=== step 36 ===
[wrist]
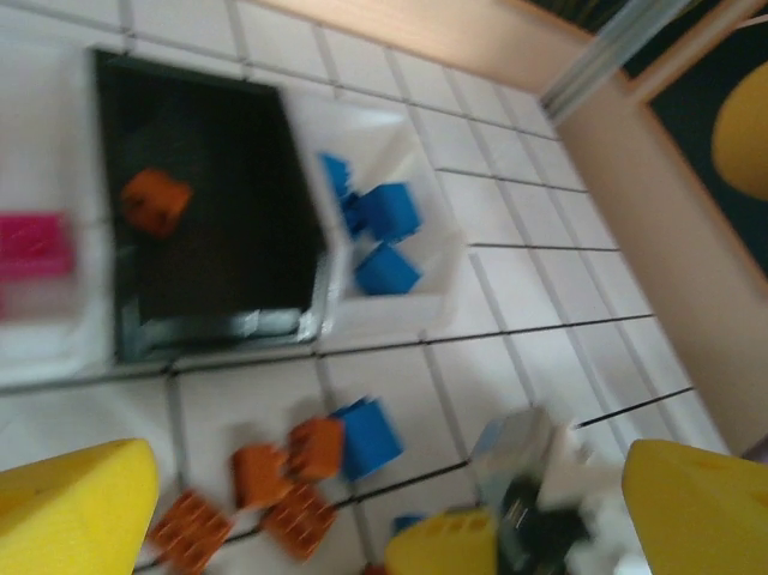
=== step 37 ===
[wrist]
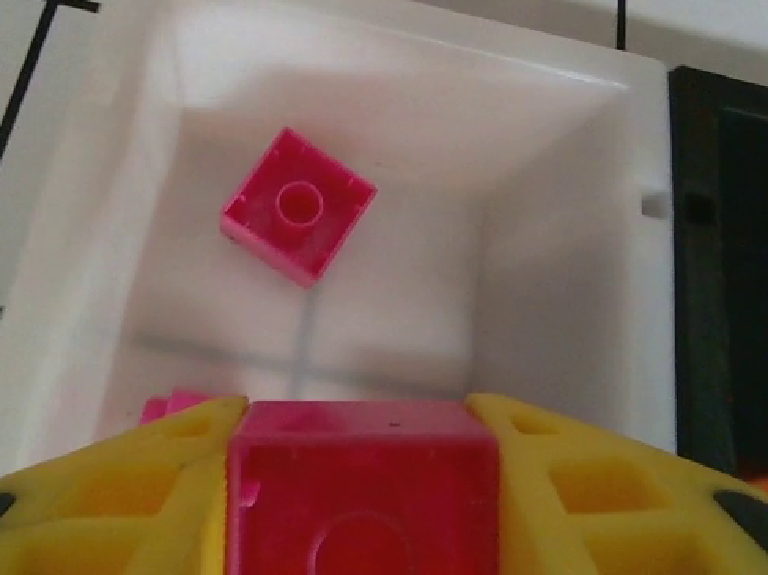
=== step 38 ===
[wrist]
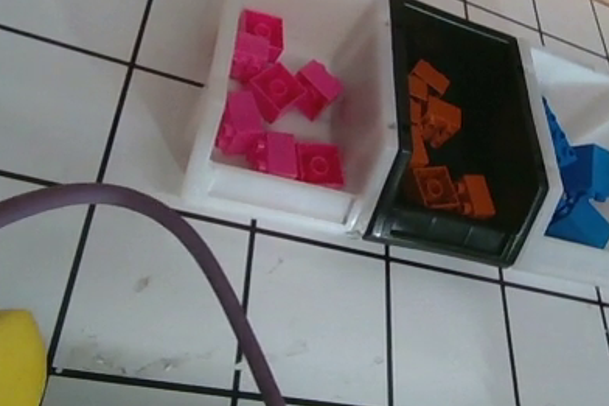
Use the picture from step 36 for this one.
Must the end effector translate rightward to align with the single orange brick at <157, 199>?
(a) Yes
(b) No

b

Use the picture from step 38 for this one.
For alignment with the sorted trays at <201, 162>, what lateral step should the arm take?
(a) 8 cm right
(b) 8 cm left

b

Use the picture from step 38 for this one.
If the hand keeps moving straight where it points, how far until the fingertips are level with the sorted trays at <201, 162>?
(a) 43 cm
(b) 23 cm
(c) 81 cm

b

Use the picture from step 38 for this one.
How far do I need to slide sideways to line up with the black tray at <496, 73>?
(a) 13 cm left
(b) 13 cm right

b

